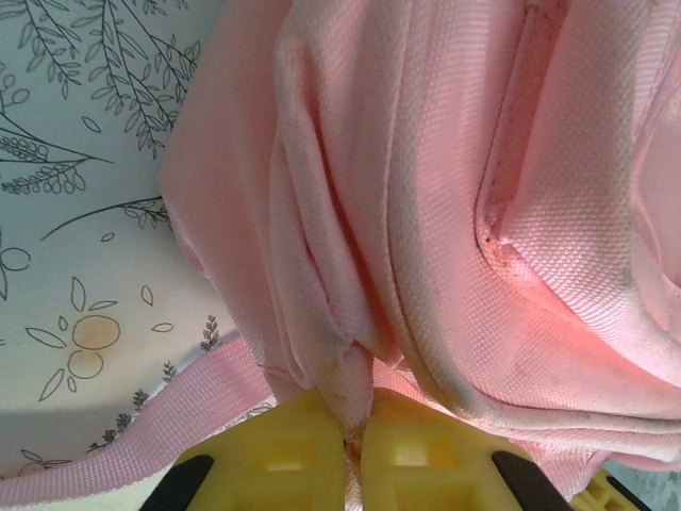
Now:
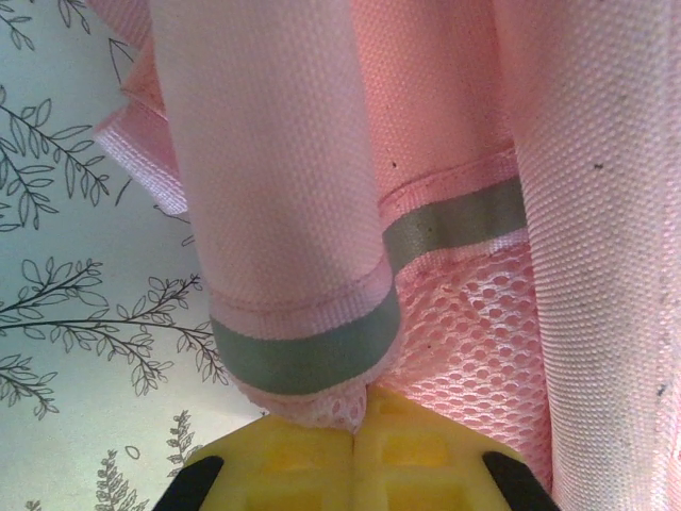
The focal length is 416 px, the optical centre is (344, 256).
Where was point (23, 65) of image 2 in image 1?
[183, 20]
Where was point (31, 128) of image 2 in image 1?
[190, 62]
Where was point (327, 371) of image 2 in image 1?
moved
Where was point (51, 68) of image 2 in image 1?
[198, 20]
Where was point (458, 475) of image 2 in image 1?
on the gripper
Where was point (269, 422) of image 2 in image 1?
on the gripper
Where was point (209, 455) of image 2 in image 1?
on the gripper
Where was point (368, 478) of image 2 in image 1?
on the gripper
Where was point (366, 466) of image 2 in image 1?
on the gripper
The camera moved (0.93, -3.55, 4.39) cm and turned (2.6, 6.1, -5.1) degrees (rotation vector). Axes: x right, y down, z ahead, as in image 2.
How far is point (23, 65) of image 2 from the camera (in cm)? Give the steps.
Same point in image 1: (183, 20)
Lens distortion: small
With the camera's turn undone = (183, 20) rotated by (-2.6, -6.1, 5.1) degrees = (156, 19)
Shift in x = 156 - 23 = 133 px
Pixels from centre = 156 - 344 = -188 px
Depth = (focal length * move right - pixels from centre * move ahead) / shift = (416 * 0.93 - (-188) * 4.39) / 133 = (386.88 - (-825.32)) / 133 = 1212.2 / 133 = 9.1 cm
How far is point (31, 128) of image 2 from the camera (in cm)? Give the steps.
Same point in image 1: (190, 62)
Lens distortion: small
With the camera's turn undone = (190, 62) rotated by (-2.6, -6.1, 5.1) degrees = (159, 62)
Shift in x = 159 - 31 = 128 px
Pixels from centre = 159 - 344 = -185 px
Depth = (focal length * move right - pixels from centre * move ahead) / shift = (416 * 0.93 - (-185) * 4.39) / 128 = (386.88 - (-812.15)) / 128 = 1199.03 / 128 = 9.4 cm
